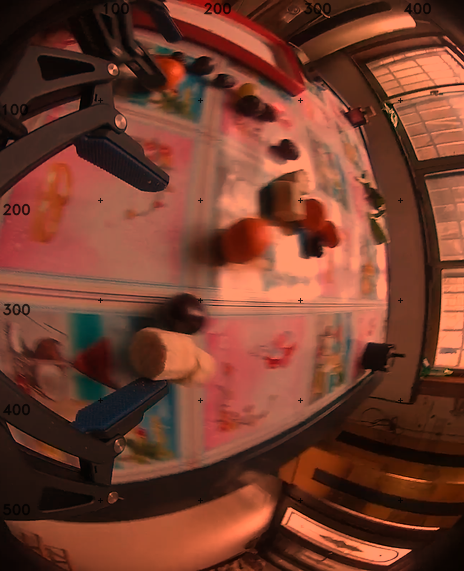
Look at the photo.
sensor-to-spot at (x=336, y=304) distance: 0.283 m
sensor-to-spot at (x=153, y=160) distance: 0.140 m
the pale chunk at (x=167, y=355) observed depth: 0.101 m
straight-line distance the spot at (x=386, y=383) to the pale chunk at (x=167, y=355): 1.353 m
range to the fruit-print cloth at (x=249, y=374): 0.186 m
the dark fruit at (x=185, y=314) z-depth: 0.129 m
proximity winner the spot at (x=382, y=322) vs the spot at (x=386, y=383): The spot at (x=382, y=322)
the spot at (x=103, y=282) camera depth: 0.121 m
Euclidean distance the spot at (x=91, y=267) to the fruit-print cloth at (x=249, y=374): 0.155 m
